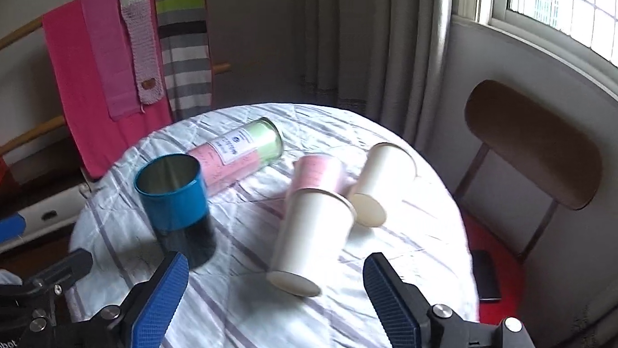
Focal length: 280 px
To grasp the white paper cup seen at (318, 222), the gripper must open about 59 mm.
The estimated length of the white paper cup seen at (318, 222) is 100 mm.
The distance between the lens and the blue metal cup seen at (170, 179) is 252 mm.
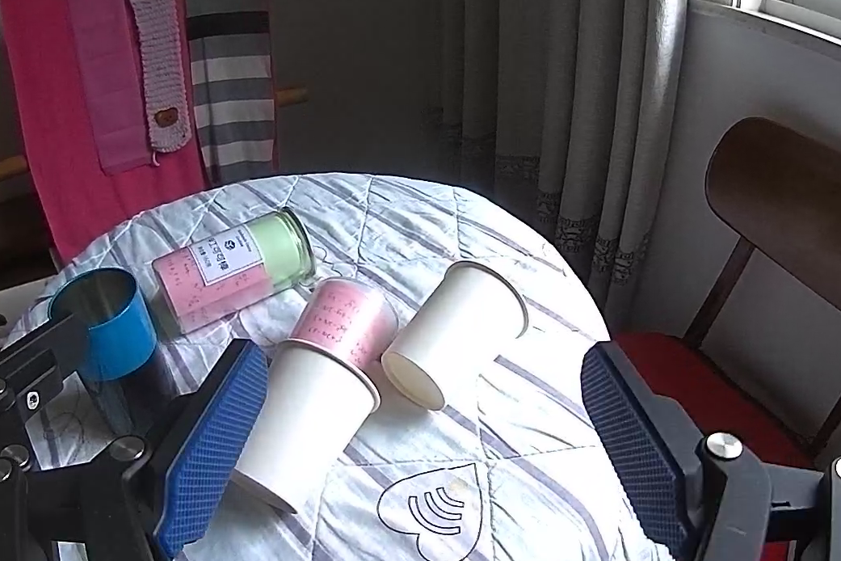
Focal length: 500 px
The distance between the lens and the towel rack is 907 mm.
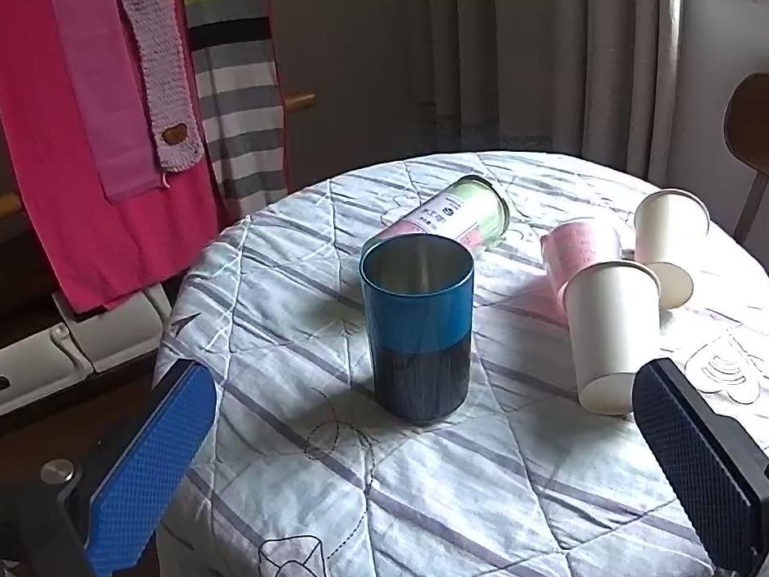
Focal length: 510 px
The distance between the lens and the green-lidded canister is 428 mm.
